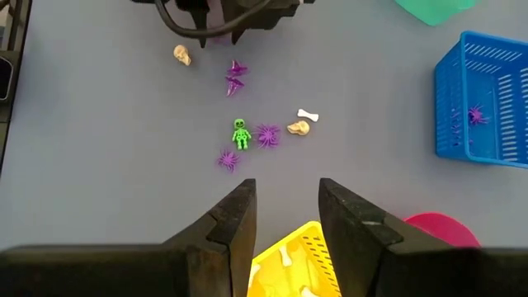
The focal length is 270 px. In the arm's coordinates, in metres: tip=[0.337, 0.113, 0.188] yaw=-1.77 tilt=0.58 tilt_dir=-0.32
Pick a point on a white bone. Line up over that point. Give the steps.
White bone: at (303, 114)
Spot straight below the gripper: (260, 202)
Error right in the image: about 0.050 m
Error up in the image: about 0.103 m
Image right, in the arm's axes = (cos(yaw), sin(yaw)) = (cos(-1.77), sin(-1.77)) = (-0.198, -0.980)
Image up, in the arm's axes = (-sin(yaw), cos(yaw)) = (0.980, -0.198)
Move = error right * image right + error up * image up = 0.050 * (-0.198, -0.980) + 0.103 * (0.980, -0.198) = (0.091, -0.069) m
Target = tip + move = (0.337, 0.113) + (0.091, -0.069) = (0.428, 0.044) m
Distance to move = sqrt(0.091^2 + (-0.069)^2) = 0.114 m
Lined up to begin with (within 0.02 m)? 0.114 >= 0.02, so no
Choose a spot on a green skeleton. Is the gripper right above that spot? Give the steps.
Green skeleton: at (241, 135)
Spot straight below the gripper: (260, 202)
Error right in the image: about -0.023 m
Error up in the image: about 0.072 m
Image right, in the arm's axes = (cos(yaw), sin(yaw)) = (cos(-1.77), sin(-1.77)) = (-0.198, -0.980)
Image up, in the arm's axes = (-sin(yaw), cos(yaw)) = (0.980, -0.198)
Move = error right * image right + error up * image up = -0.023 * (-0.198, -0.980) + 0.072 * (0.980, -0.198) = (0.075, 0.008) m
Target = tip + move = (0.337, 0.113) + (0.075, 0.008) = (0.412, 0.121) m
Distance to move = sqrt(0.075^2 + 0.008^2) = 0.075 m
Lined up (within 0.02 m)? 0.075 >= 0.02, so no
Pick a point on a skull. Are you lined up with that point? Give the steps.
Skull: at (180, 49)
Spot straight below the gripper: (260, 202)
Error right in the image: about -0.093 m
Error up in the image: about 0.169 m
Image right, in the arm's axes = (cos(yaw), sin(yaw)) = (cos(-1.77), sin(-1.77)) = (-0.198, -0.980)
Image up, in the arm's axes = (-sin(yaw), cos(yaw)) = (0.980, -0.198)
Move = error right * image right + error up * image up = -0.093 * (-0.198, -0.980) + 0.169 * (0.980, -0.198) = (0.184, 0.058) m
Target = tip + move = (0.337, 0.113) + (0.184, 0.058) = (0.521, 0.171) m
Distance to move = sqrt(0.184^2 + 0.058^2) = 0.193 m
Lined up (within 0.02 m)? 0.193 >= 0.02, so no
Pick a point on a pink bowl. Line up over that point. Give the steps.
Pink bowl: at (437, 223)
Spot straight below the gripper: (260, 202)
Error right in the image: about 0.193 m
Error up in the image: about -0.023 m
Image right, in the arm's axes = (cos(yaw), sin(yaw)) = (cos(-1.77), sin(-1.77)) = (-0.198, -0.980)
Image up, in the arm's axes = (-sin(yaw), cos(yaw)) = (0.980, -0.198)
Move = error right * image right + error up * image up = 0.193 * (-0.198, -0.980) + (-0.023) * (0.980, -0.198) = (-0.061, -0.185) m
Target = tip + move = (0.337, 0.113) + (-0.061, -0.185) = (0.276, -0.072) m
Distance to move = sqrt((-0.061)^2 + (-0.185)^2) = 0.195 m
Lined up to begin with (within 0.02 m)? 0.195 >= 0.02, so no
